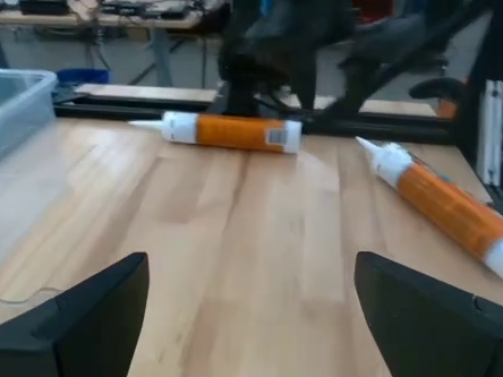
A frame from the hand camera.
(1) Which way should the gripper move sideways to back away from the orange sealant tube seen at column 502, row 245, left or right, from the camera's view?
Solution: Left
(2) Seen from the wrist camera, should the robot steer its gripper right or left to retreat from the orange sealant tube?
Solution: Left
